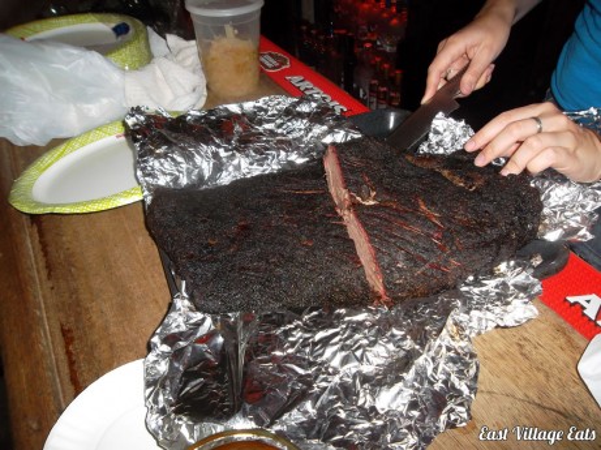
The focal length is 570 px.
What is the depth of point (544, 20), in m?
1.11
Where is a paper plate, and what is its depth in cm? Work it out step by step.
Pixel: (94, 35)
Edge pixels: (7, 30), (149, 46)
Span in the image = √((149 − 7)² + (46 − 30)²) = 143 px
Physical span ≈ 22.0 cm
Distance = focal length × physical span ÷ span in the image = 570 × 22.0 ÷ 143 = 87.7 cm
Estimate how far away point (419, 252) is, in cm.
48.6
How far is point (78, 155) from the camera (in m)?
0.68
